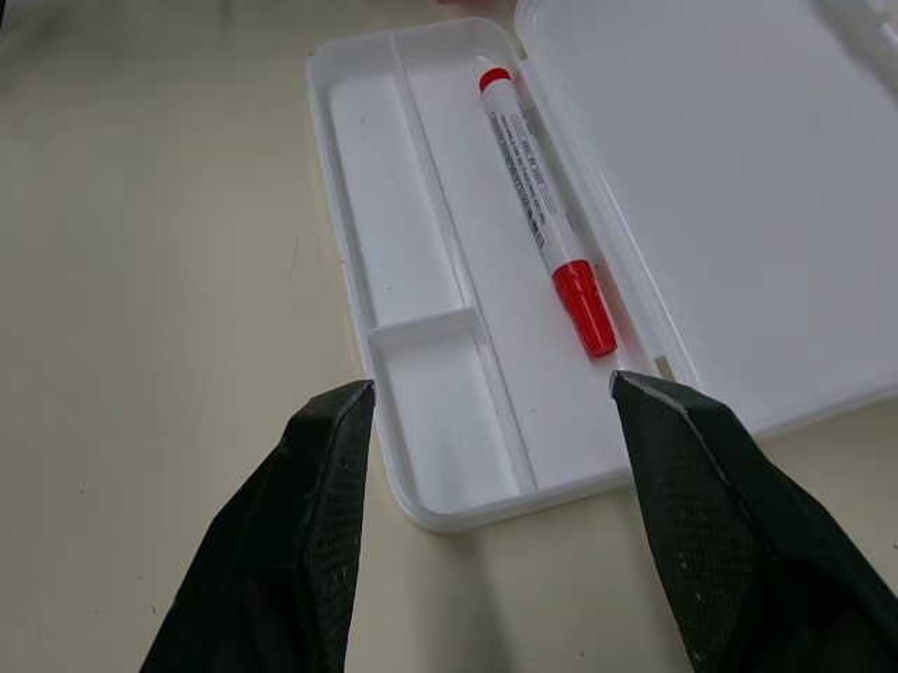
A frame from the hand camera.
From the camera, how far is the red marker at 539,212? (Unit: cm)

Approximately 19.4 centimetres.

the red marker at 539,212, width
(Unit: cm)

Approximately 1.3 centimetres.

